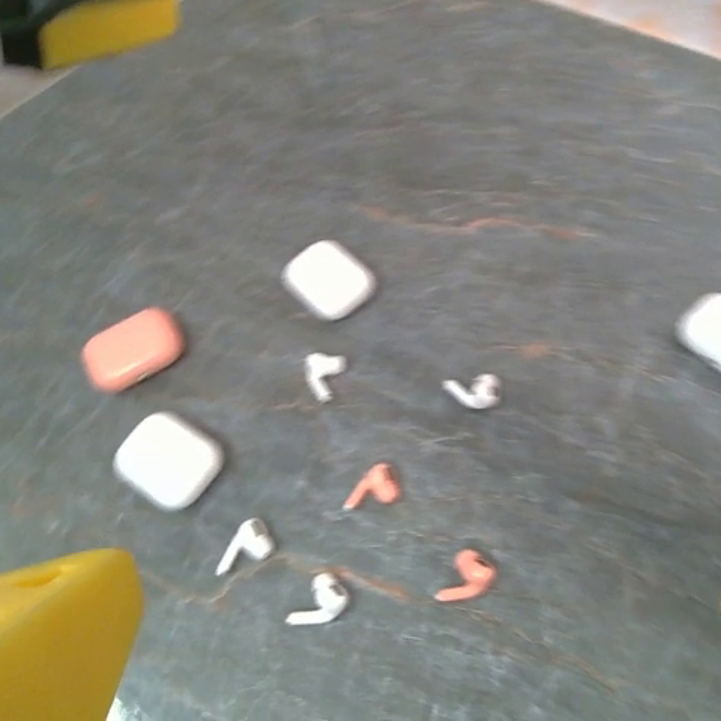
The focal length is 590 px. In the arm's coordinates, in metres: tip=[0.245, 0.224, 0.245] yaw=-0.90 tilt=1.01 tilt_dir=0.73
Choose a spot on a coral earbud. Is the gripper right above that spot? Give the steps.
Coral earbud: pixel (466, 573)
Spot straight below the gripper: (475, 670)
Gap right in the picture ≈ -0.002 m
Gap up in the picture ≈ 0.044 m
Picture right, in the arm's axes = (cos(yaw), sin(yaw)) = (cos(-0.90), sin(-0.90)) = (0.622, -0.783)
Picture up, in the arm's axes = (-sin(yaw), cos(yaw)) = (0.783, 0.622)
Move = gap right × picture right + gap up × picture up = -0.002 × (0.622, -0.783) + 0.044 × (0.783, 0.622) = (0.033, 0.029) m
Goal = tip + move = (0.245, 0.224) + (0.033, 0.029) = (0.278, 0.253) m
Distance to move = √(0.033² + 0.029²) = 0.044 m
Lined up (within 0.02 m)? 0.044 ≥ 0.02, so no
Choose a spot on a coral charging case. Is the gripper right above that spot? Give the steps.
Coral charging case: pixel (132, 347)
Spot straight below the gripper: (475, 670)
Gap right in the picture ≈ -0.212 m
Gap up in the picture ≈ 0.186 m
Picture right, in the arm's axes = (cos(yaw), sin(yaw)) = (cos(-0.90), sin(-0.90)) = (0.622, -0.783)
Picture up, in the arm's axes = (-sin(yaw), cos(yaw)) = (0.783, 0.622)
Move = gap right × picture right + gap up × picture up = -0.212 × (0.622, -0.783) + 0.186 × (0.783, 0.622) = (0.014, 0.282) m
Goal = tip + move = (0.245, 0.224) + (0.014, 0.282) = (0.259, 0.506) m
Distance to move = √(0.014² + 0.282²) = 0.282 m
Lined up (within 0.02 m)? 0.282 ≥ 0.02, so no
